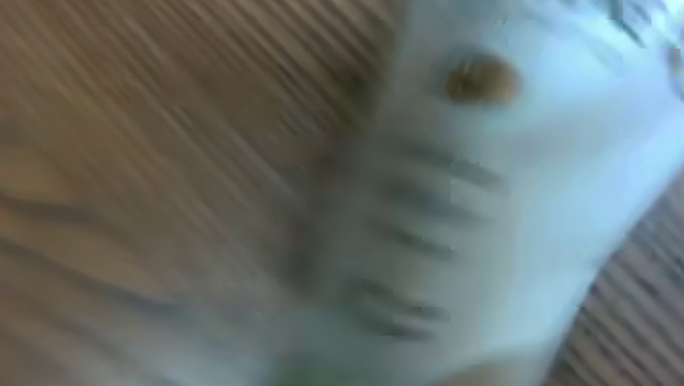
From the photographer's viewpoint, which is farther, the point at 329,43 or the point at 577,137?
the point at 329,43

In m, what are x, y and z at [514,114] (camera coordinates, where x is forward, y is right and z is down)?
(0.082, 0.023, -0.010)

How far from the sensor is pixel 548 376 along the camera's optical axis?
12.5 cm

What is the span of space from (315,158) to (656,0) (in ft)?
0.234

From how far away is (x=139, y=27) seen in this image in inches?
5.37

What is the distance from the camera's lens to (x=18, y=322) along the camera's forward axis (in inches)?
5.73

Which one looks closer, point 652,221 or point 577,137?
point 577,137

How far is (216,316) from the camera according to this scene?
5.37 inches

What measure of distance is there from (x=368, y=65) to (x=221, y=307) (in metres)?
0.065

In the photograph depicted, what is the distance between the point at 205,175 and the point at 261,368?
4.8 centimetres

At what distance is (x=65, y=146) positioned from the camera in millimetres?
141

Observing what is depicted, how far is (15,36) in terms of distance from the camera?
0.466 ft

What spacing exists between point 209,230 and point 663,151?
0.091 m

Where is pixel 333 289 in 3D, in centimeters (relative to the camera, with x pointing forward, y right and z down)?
(13.1, -0.2, 2.2)

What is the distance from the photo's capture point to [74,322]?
14.3 cm

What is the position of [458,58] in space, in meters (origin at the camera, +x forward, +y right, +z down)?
(0.082, 0.015, -0.018)

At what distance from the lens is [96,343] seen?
142mm

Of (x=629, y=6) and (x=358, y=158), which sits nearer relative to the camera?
(x=629, y=6)

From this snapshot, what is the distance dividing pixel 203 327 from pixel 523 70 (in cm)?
9.4

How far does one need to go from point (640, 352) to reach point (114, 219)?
0.120 m

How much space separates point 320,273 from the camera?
0.132 m
